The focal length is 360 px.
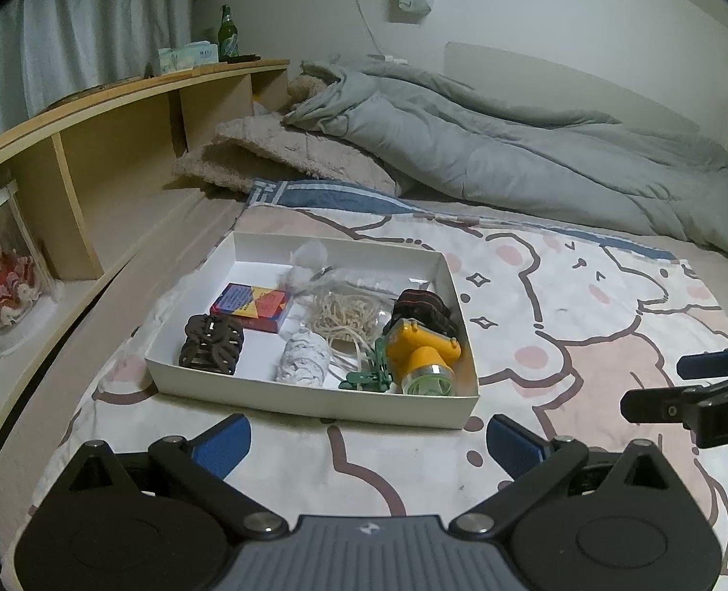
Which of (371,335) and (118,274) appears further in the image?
(118,274)

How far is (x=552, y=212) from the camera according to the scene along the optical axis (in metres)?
0.77

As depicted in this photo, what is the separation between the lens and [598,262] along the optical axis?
57.6 cm

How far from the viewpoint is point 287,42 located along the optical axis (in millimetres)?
1093

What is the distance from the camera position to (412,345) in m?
0.35

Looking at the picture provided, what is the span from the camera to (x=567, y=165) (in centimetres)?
77.4

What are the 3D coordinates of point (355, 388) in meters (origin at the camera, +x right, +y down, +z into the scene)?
(-0.009, 0.093, 0.353)

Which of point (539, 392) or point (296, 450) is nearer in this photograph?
point (296, 450)

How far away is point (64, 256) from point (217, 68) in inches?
22.58

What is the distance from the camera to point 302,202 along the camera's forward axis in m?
0.69

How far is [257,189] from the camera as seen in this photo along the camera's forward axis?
72.3 centimetres

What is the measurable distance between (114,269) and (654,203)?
1.25 meters

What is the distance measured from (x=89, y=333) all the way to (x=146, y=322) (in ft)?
0.42

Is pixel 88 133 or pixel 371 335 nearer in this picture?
pixel 371 335

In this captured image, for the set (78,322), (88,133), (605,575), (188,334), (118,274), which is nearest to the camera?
(605,575)

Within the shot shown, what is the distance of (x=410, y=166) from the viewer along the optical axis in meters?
0.77

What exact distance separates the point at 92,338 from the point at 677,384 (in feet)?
2.72

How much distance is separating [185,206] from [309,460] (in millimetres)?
633

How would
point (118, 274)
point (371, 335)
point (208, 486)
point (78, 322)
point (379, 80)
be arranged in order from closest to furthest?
point (208, 486) → point (371, 335) → point (78, 322) → point (118, 274) → point (379, 80)

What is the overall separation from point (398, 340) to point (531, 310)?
252 mm

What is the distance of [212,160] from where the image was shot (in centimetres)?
74.1

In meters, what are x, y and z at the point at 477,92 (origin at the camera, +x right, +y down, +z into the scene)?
(0.336, -0.626, 0.936)

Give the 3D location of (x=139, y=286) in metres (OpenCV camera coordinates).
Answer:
(-0.359, -0.023, 0.498)
